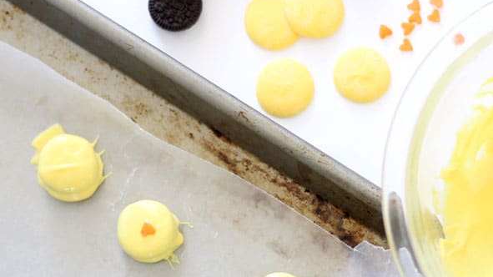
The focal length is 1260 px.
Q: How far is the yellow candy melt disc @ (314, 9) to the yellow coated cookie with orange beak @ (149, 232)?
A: Approximately 13.9 centimeters
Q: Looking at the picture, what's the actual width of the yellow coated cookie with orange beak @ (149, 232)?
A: Approximately 3.4 centimeters
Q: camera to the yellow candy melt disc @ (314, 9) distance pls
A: Approximately 62.3 centimeters
